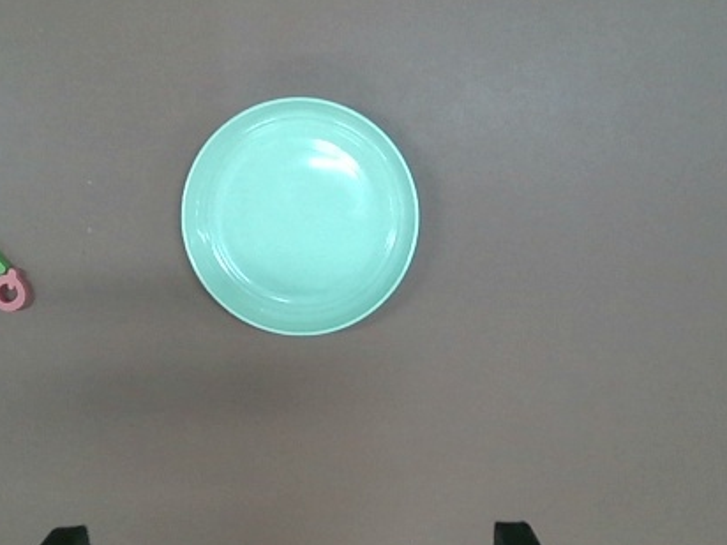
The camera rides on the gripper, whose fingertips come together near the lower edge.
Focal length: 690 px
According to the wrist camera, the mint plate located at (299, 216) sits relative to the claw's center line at 0.072 m up.
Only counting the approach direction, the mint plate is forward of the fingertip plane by 0.435 m.
